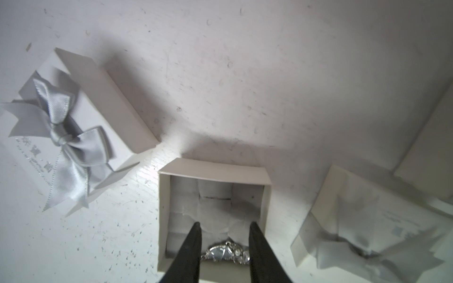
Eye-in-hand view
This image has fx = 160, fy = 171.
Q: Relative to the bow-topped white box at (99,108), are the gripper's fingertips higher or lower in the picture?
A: lower
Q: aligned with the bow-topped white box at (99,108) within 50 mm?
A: no
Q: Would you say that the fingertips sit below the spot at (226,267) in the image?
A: no
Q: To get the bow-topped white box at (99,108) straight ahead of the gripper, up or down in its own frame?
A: up
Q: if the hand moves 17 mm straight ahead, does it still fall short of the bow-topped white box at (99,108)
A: yes
